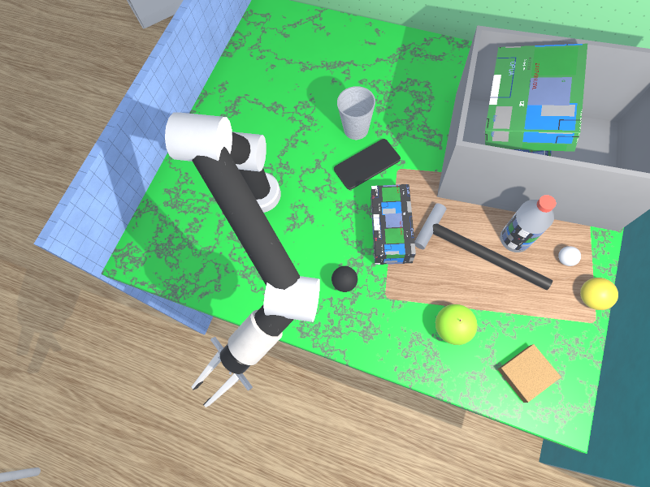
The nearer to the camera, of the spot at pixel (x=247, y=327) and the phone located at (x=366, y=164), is the spot at pixel (x=247, y=327).
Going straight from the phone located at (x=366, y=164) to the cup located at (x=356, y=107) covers 14.6 cm.
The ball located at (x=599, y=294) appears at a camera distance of 90.8 cm.
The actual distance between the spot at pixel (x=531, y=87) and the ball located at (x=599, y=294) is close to 42.9 cm.
